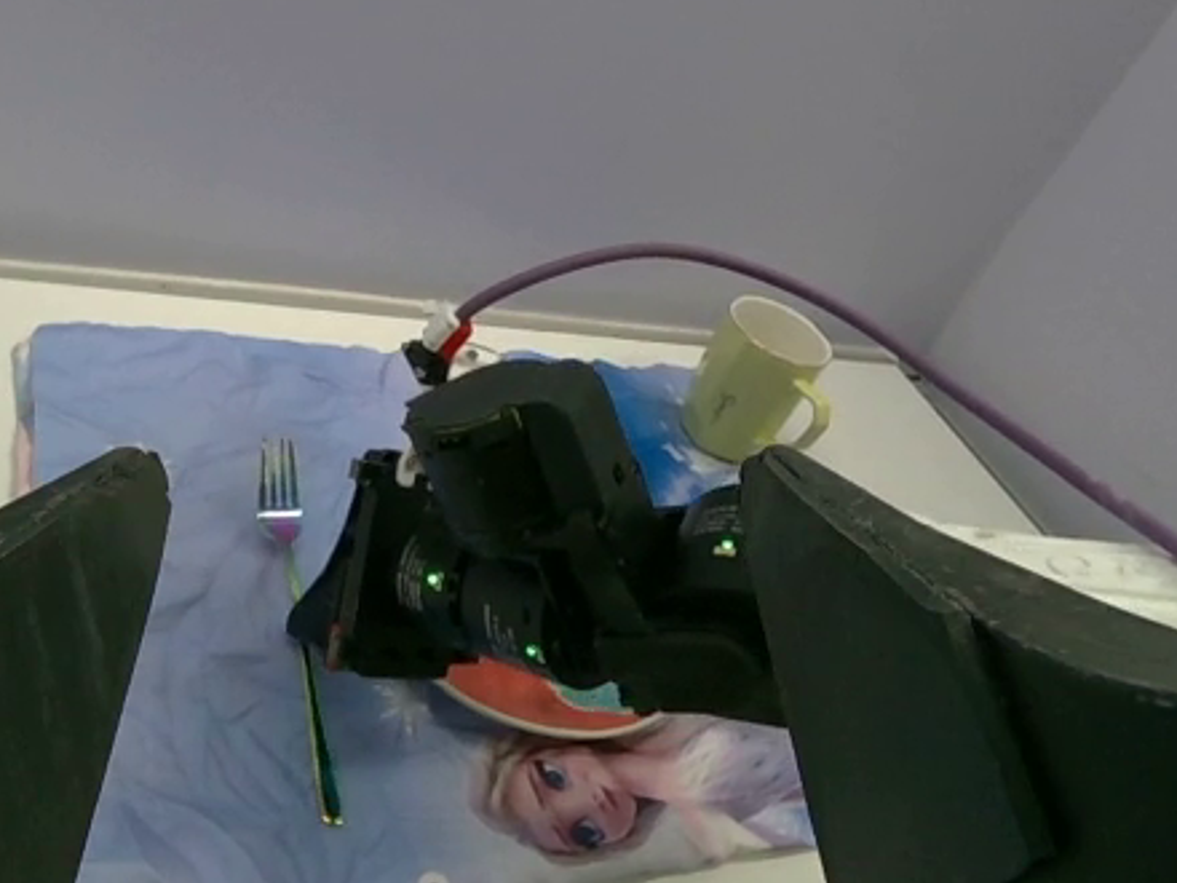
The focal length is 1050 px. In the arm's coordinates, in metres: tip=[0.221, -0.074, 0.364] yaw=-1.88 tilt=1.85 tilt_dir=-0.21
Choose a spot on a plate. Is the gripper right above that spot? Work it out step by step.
Plate: at (496, 691)
Going straight down, the gripper lands: below the picture
Error right in the picture ≈ 0.123 m
Error up in the picture ≈ 0.237 m
Picture right, in the arm's axes = (cos(yaw), sin(yaw)) = (cos(-1.88), sin(-1.88)) = (-0.304, -0.953)
Picture up, in the arm's axes = (-sin(yaw), cos(yaw)) = (0.953, -0.304)
Move = error right · picture right + error up · picture up = 0.123 · (-0.304, -0.953) + 0.237 · (0.953, -0.304) = (0.188, -0.189) m
New position = tip + move = (0.221, -0.074) + (0.188, -0.189) = (0.409, -0.263) m
Distance to move = √(0.188² + (-0.189)²) = 0.267 m
Lined up (within 0.02 m)? 0.267 ≥ 0.02, so no
